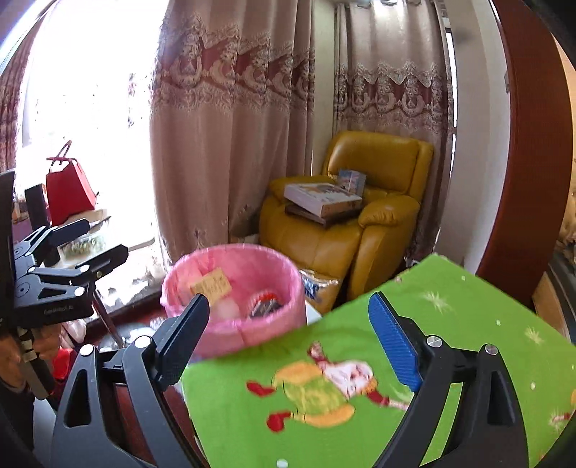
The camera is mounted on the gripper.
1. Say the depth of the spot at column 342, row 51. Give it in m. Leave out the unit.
1.447
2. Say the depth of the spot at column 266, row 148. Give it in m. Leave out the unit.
1.470
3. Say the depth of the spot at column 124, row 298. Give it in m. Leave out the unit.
1.118
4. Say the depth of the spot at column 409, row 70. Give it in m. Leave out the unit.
1.207
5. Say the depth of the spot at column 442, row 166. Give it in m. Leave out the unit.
1.323
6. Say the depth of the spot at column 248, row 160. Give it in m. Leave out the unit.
1.389
